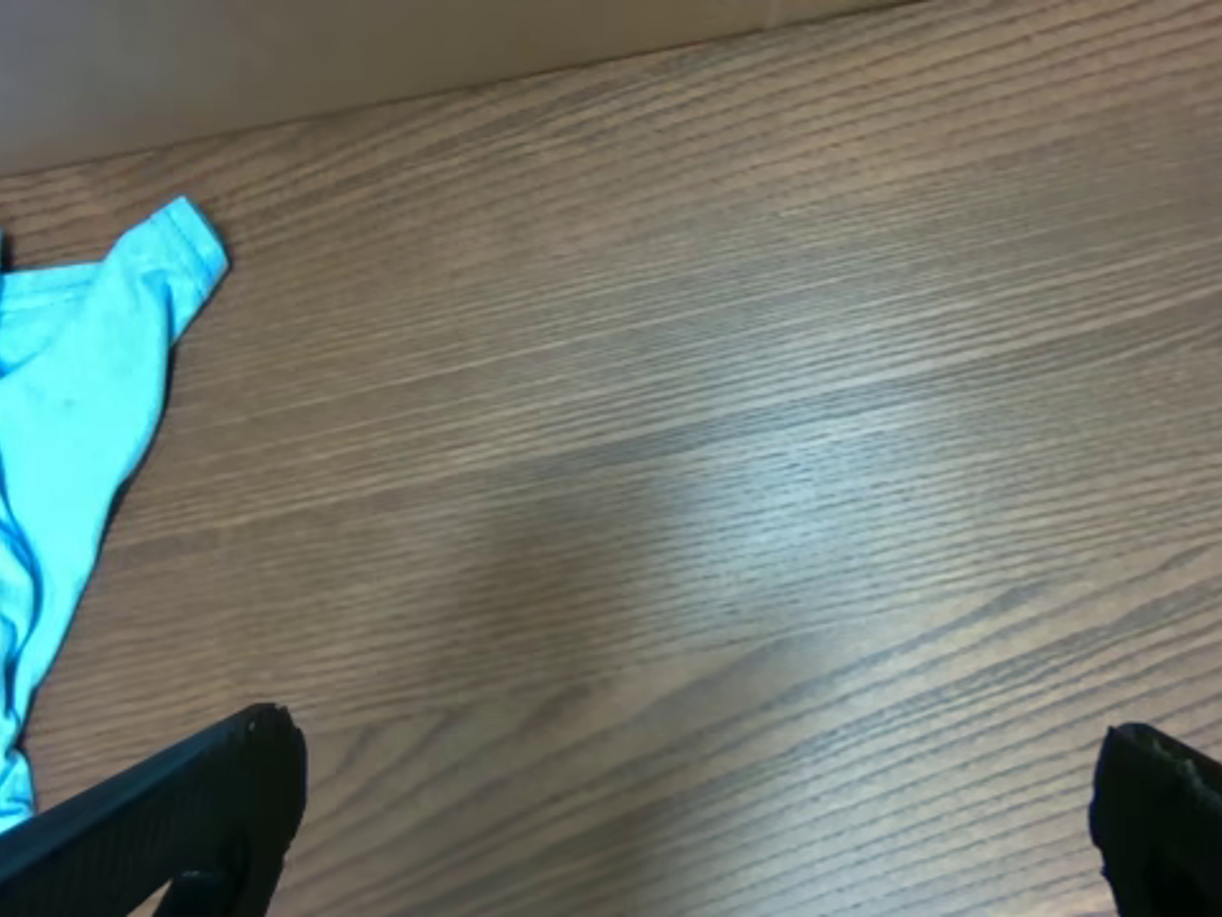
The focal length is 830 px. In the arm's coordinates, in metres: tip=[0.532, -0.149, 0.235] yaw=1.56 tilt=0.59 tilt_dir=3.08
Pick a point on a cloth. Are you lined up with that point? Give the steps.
Cloth: at (31, 347)
Where the gripper would land: (682, 626)
Offset right in the picture ≈ -0.264 m
Offset up in the picture ≈ 0.110 m
Picture right, in the arm's axes = (cos(yaw), sin(yaw)) = (cos(1.56), sin(1.56)) = (0.011, 1.000)
Picture up, in the arm's axes = (-sin(yaw), cos(yaw)) = (-1.000, 0.011)
Move = offset right × picture right + offset up × picture up = -0.264 × (0.011, 1.000) + 0.110 × (-1.000, 0.011) = (-0.113, -0.263) m
Goal = tip + move = (0.532, -0.149) + (-0.113, -0.263) = (0.419, -0.412) m
Distance to move = √((-0.113)² + (-0.263)²) = 0.286 m
Lined up (within 0.02 m)? 0.286 ≥ 0.02, so no
